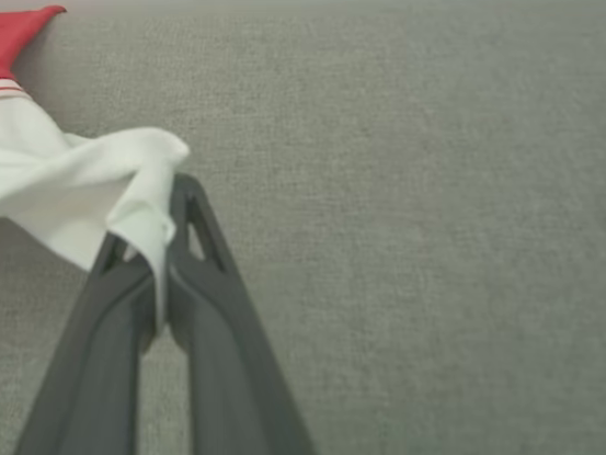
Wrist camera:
please estimate depth for the spot at pixel (425,384)
Use cm. Return JSON.
Answer: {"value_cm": 18.7}
please estimate depth for the spot at pixel (399,188)
Use cm. Return JSON.
Answer: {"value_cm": 22.5}
please estimate depth for the spot at pixel (137,33)
Use cm. Return JSON.
Answer: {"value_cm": 27.2}
please estimate depth for the spot at pixel (232,89)
Use cm. Return JSON.
Answer: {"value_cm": 25.0}
please estimate depth for the spot at pixel (379,321)
Use cm. Return JSON.
Answer: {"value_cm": 19.5}
please estimate depth for the spot at pixel (333,160)
Use cm. Return JSON.
Answer: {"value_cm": 23.0}
The spot at pixel (137,33) and the spot at pixel (354,389): distance in cm? Return JSON.
Answer: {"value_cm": 20.7}
I'd like the distance from the camera to the spot at pixel (354,389). Use cm. Return JSON.
Answer: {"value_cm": 18.3}
